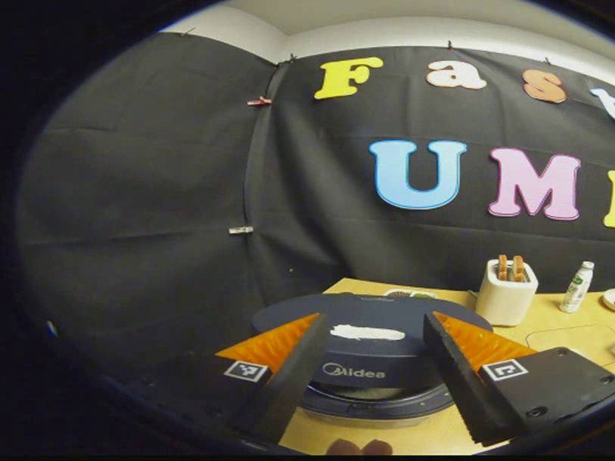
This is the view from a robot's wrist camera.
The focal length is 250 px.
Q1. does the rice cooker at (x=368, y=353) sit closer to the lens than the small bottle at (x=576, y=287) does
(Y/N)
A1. Y

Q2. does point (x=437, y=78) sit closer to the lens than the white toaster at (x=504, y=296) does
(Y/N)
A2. N

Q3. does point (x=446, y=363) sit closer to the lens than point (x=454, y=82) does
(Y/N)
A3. Y

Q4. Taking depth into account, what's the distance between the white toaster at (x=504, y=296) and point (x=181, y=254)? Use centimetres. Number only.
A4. 105.4

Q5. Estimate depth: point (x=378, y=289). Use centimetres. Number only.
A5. 79.9

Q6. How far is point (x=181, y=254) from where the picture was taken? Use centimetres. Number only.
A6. 85.5

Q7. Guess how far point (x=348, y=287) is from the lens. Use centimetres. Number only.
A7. 83.3

